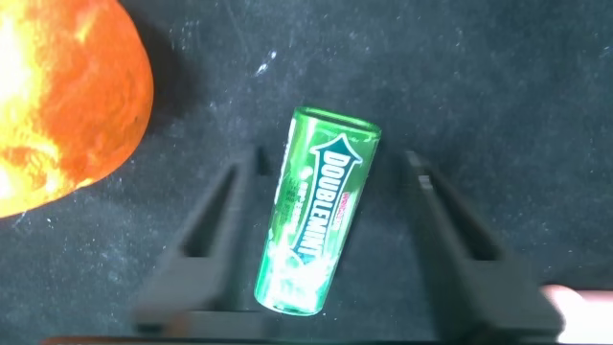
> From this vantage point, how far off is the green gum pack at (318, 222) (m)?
0.122m
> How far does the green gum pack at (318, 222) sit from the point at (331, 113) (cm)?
4.2cm
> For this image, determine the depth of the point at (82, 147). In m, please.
0.072m
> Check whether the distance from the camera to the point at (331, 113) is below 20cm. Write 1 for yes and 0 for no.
1
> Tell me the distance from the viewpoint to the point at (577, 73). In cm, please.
10.4cm
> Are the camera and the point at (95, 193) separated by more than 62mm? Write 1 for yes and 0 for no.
1
